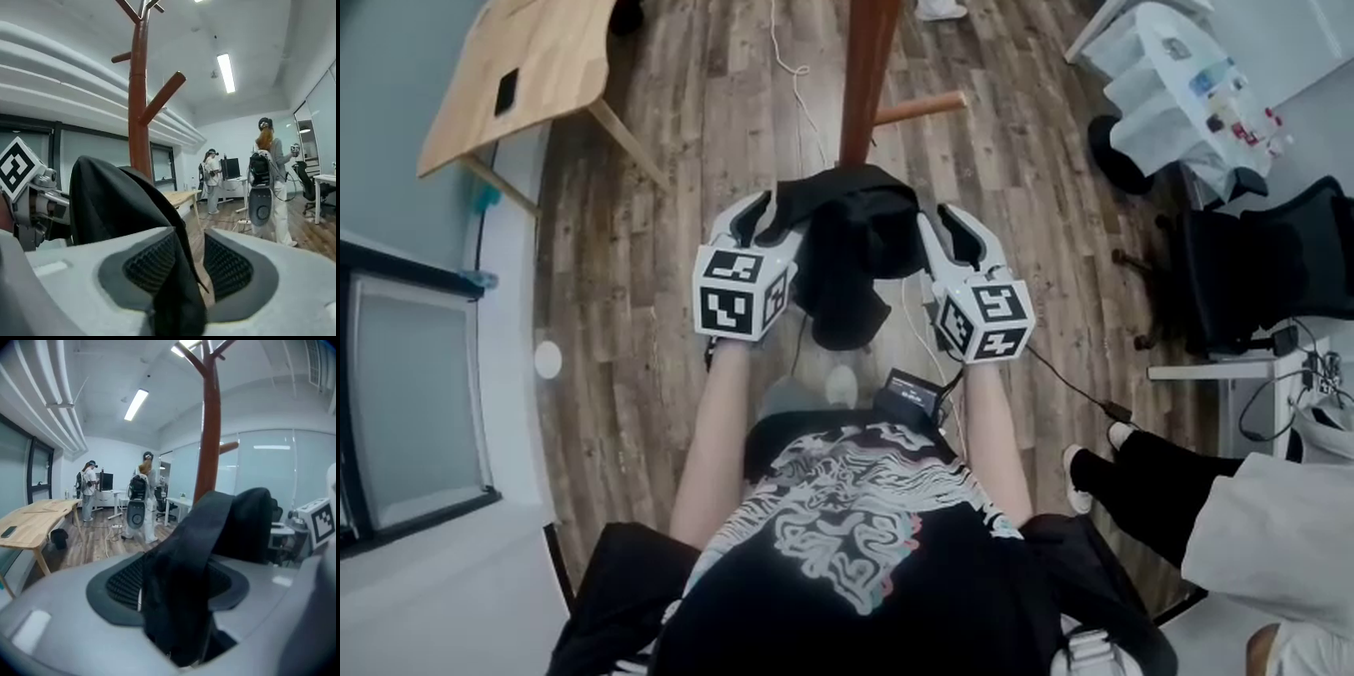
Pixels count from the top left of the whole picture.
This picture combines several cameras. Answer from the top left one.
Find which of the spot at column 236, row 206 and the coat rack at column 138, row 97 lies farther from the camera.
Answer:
The spot at column 236, row 206, I'd say.
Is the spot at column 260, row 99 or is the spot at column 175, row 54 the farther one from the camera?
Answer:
That would be the spot at column 260, row 99.
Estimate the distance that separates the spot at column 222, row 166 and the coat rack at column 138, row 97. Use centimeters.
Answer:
Around 279 centimetres, point to point.
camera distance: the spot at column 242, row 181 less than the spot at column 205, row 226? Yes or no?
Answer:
No.
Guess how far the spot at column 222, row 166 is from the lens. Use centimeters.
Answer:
That's 267 centimetres.
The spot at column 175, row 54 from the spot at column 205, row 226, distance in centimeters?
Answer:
Straight line: 357 centimetres.
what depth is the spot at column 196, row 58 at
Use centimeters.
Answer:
Close to 222 centimetres.
